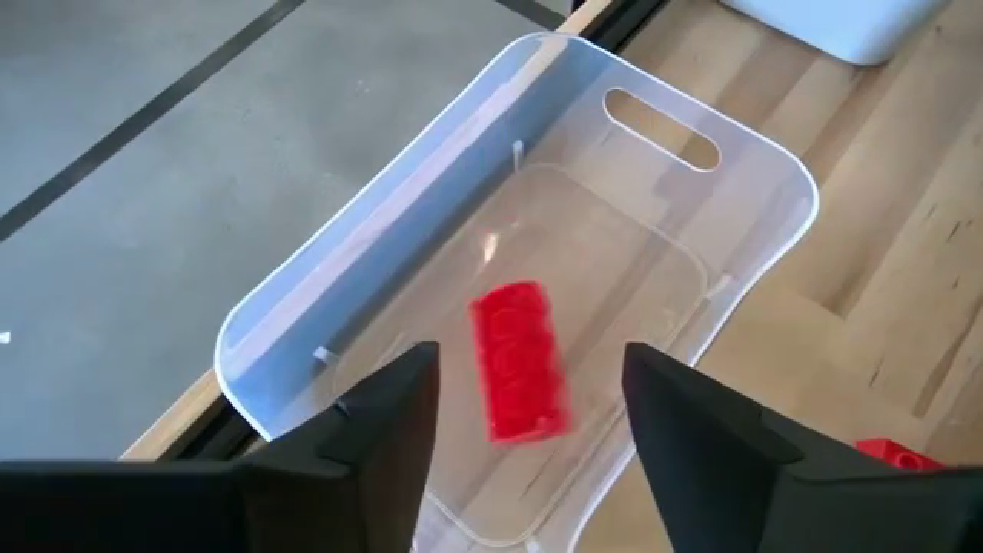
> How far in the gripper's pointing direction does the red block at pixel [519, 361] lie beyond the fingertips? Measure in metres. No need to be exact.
0.10 metres
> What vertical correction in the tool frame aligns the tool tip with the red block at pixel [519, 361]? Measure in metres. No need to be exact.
down 0.05 metres
